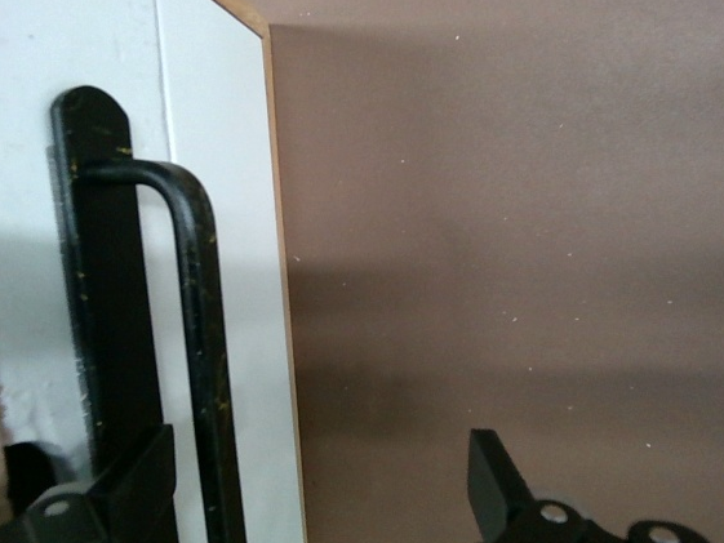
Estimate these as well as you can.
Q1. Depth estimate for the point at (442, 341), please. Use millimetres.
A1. Looks like 291 millimetres.

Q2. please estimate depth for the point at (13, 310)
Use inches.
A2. It's 4.5 inches away.

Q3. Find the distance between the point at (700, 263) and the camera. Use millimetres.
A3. I'd estimate 257 millimetres.

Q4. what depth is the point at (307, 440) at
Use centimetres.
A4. Roughly 31.8 centimetres from the viewpoint.

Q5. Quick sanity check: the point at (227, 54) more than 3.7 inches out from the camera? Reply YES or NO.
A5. YES

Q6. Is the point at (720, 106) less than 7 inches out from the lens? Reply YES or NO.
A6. NO

